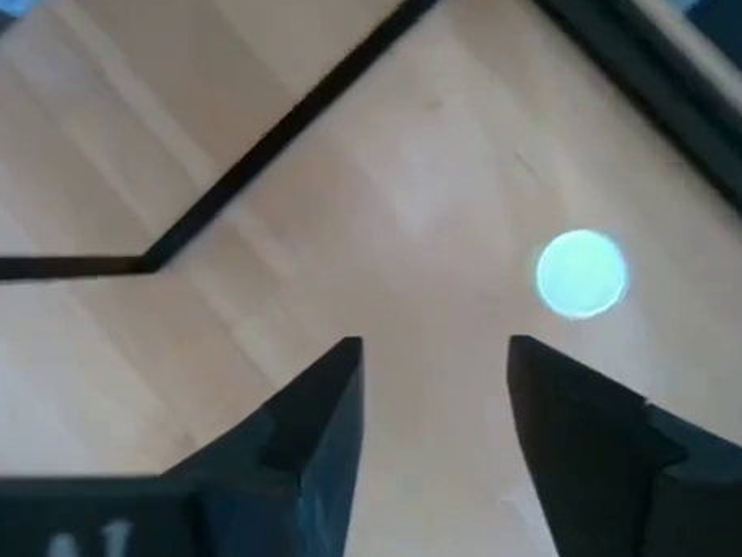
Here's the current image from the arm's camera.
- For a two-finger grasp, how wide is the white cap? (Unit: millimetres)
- 39 mm
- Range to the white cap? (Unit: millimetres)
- 225 mm
